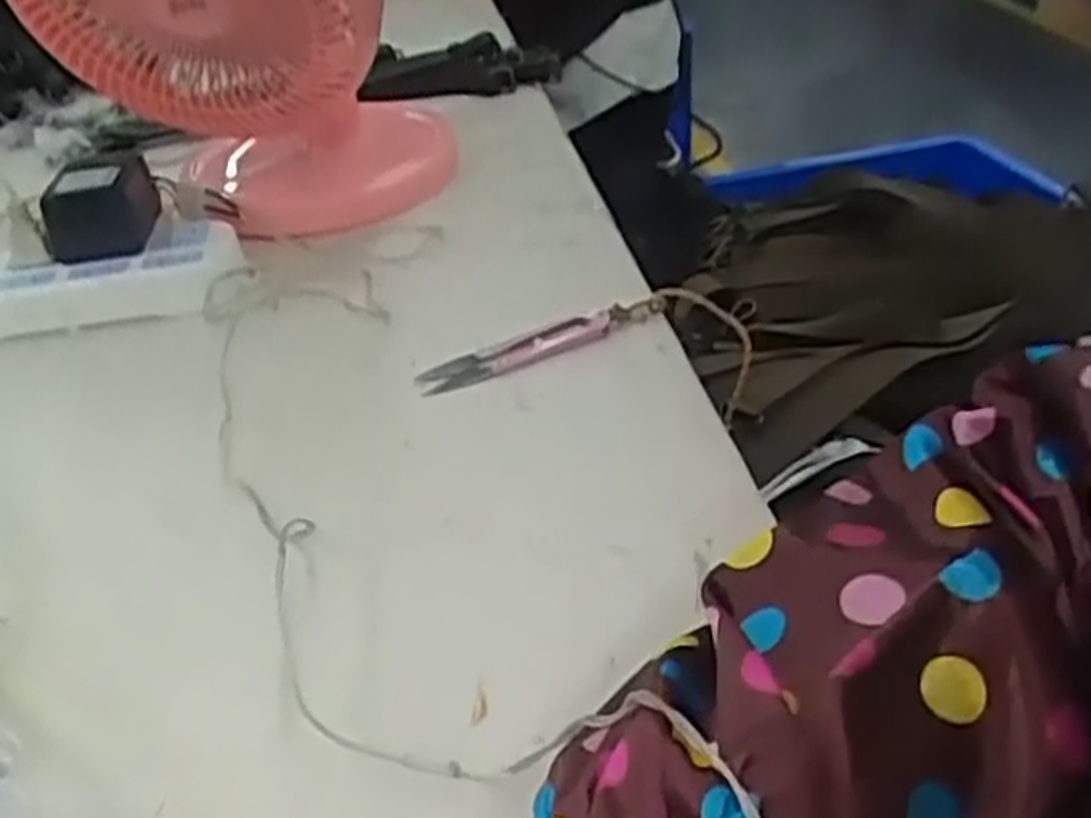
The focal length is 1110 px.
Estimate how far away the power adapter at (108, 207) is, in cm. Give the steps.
Opposite edges: (39, 207), (161, 207)
Real size ≈ 7.4 cm
Apparent size = 161 − 39 = 122 px
Distance = focal length × real size ÷ apparent size = 1110 × 7.4 ÷ 122 = 67.3 cm
